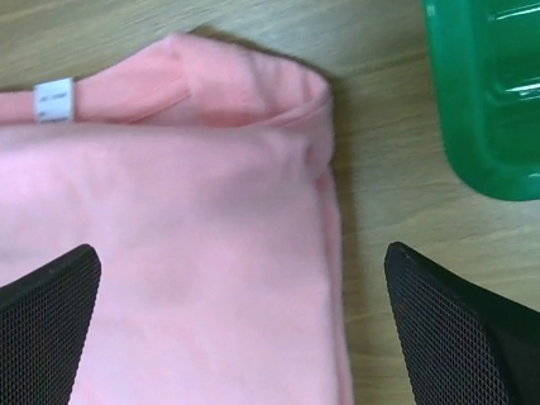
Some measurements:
Need the closer of point (67,230) and point (507,141) to the camera.
(A) point (67,230)
(B) point (507,141)
Answer:
B
What's the camera's distance to point (392,103)?
(A) 20.0 cm
(B) 5.2 cm
(C) 10.1 cm
Answer:
A
Please tell me the depth of point (490,372) as seen from the camera.
(A) 8.3 cm
(B) 16.6 cm
(C) 33.3 cm
Answer:
A
Distance between point (490,372) and the shirt at (167,263) please
(A) 8.4 cm
(B) 4.5 cm
(C) 15.9 cm
Answer:
C
Guess how far point (459,57) is from the lens.
(A) 13.0 cm
(B) 18.5 cm
Answer:
A
what is distance of the shirt at (167,263) to the camera
(A) 5.1 cm
(B) 21.9 cm
(C) 45.3 cm
(D) 10.6 cm
Answer:
B
